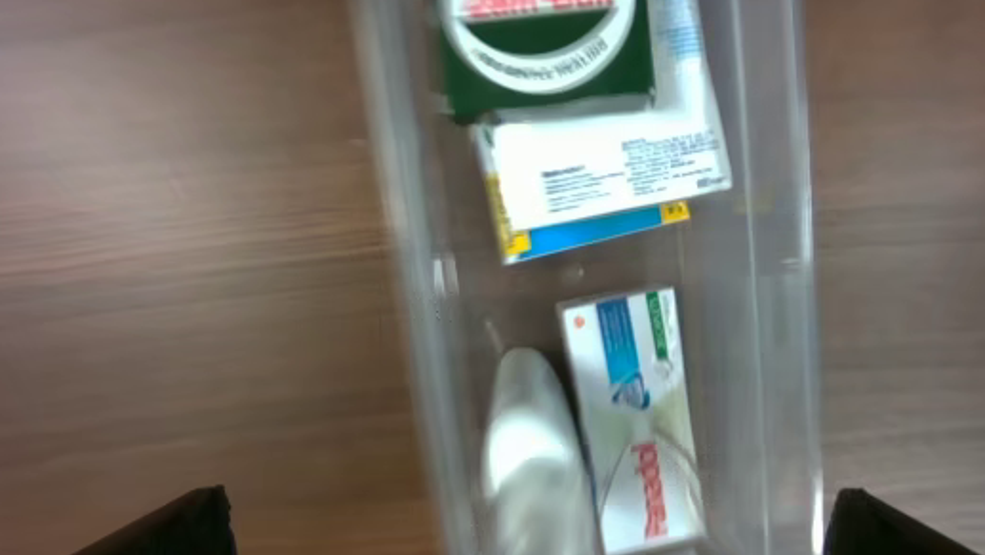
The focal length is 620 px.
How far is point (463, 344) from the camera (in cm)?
29.8
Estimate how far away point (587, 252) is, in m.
0.295
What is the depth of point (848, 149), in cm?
29.6
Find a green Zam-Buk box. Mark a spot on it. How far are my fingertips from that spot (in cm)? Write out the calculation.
Where the fingertips would meet: at (527, 519), depth ≈ 9.5 cm
Green Zam-Buk box: at (545, 29), depth ≈ 18.2 cm
Ahead = object depth - fingertip depth = 18.2 - 9.5 = 8.7 cm
Right of the fingertips ≈ 0.5 cm
Down from the fingertips ≈ -11.4 cm
Total distance = √(ahead² + right² + down²) = √(8.7² + 0.5² + (-11.4)²) = 14.3 cm
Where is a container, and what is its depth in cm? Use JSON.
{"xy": [742, 264], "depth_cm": 30.2}
